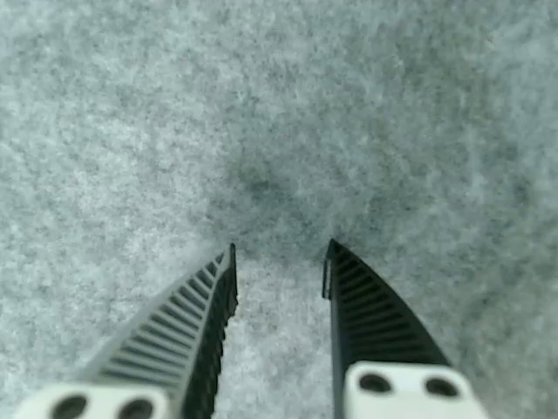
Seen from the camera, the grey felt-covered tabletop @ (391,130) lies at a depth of eleven centimetres.
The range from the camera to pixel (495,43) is eleven centimetres.
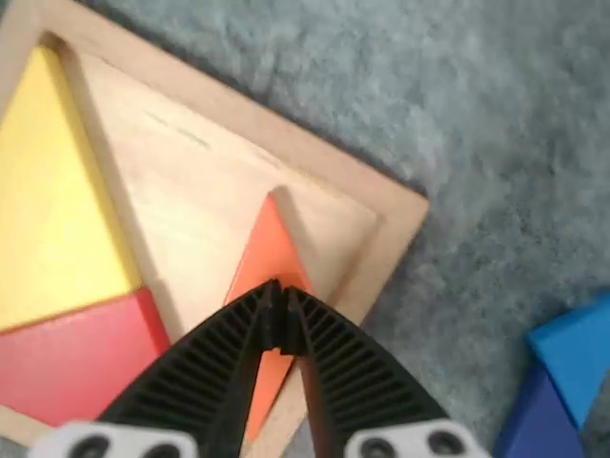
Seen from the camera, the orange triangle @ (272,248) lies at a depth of twelve centimetres.
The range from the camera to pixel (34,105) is eleven centimetres.
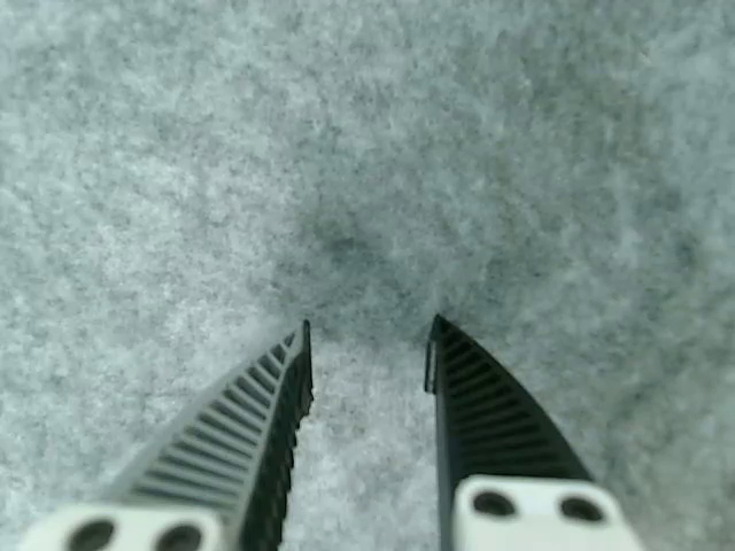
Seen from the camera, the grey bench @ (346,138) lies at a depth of eleven centimetres.
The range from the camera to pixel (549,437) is eight centimetres.
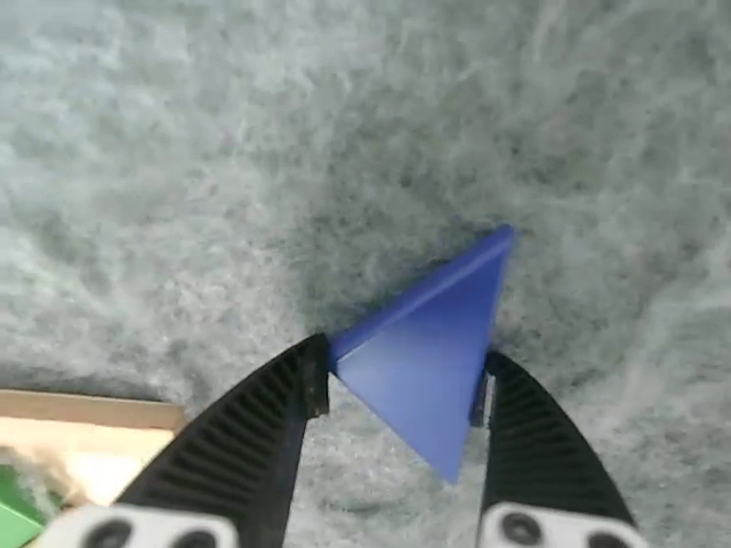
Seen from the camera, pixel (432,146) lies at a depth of nine centimetres.
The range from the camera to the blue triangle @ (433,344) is eleven centimetres.
